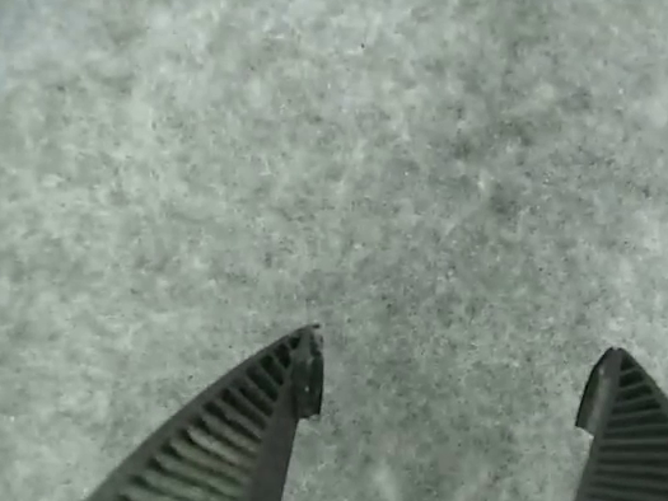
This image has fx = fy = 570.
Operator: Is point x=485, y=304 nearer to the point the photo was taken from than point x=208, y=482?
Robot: no
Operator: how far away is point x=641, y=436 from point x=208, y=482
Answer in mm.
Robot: 70 mm
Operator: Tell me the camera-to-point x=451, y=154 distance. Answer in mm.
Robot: 141 mm
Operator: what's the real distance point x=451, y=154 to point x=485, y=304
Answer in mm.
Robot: 38 mm
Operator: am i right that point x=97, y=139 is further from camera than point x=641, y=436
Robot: yes
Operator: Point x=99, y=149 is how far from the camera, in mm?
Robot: 135 mm
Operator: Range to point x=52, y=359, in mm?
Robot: 130 mm
